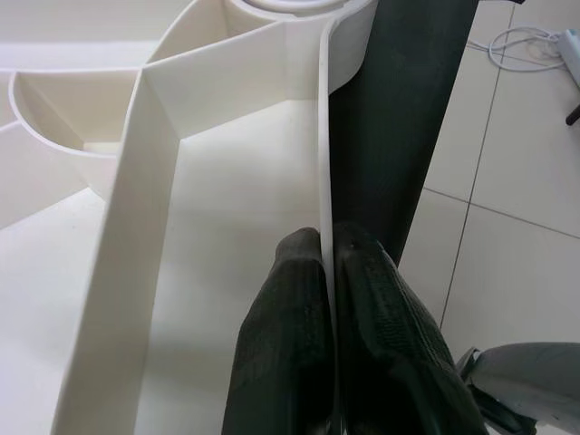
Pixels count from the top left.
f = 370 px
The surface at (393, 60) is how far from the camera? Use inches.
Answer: ~6.9in
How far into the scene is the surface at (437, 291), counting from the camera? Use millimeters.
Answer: ~830mm
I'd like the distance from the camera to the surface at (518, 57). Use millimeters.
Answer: ~1098mm
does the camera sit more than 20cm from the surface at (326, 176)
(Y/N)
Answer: N
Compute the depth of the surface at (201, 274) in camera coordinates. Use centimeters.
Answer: ~13.4cm
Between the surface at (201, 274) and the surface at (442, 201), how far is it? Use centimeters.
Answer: ~87.9cm
